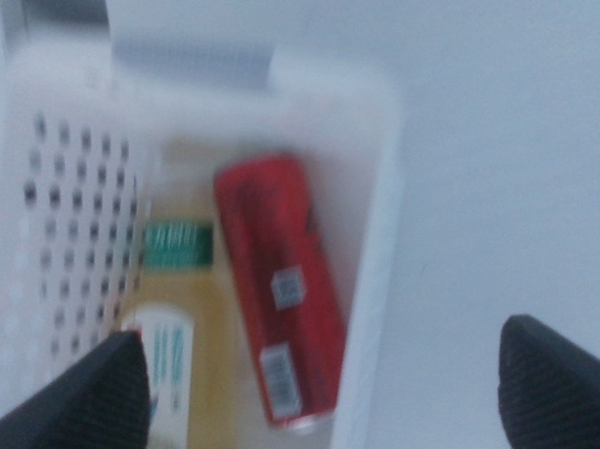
Query: Of the two upright gridlines in a rule-of-thirds overlay, which one, left or right, is closer to the yellowish tea bottle at <175, 341>?
Result: Left.
Query: Suppose the yellowish tea bottle at <175, 341> leans over sideways onto the red soda can at <284, 290>. Which side of the yellowish tea bottle at <175, 341> should be propped, right or left, camera's view?
Result: Right.
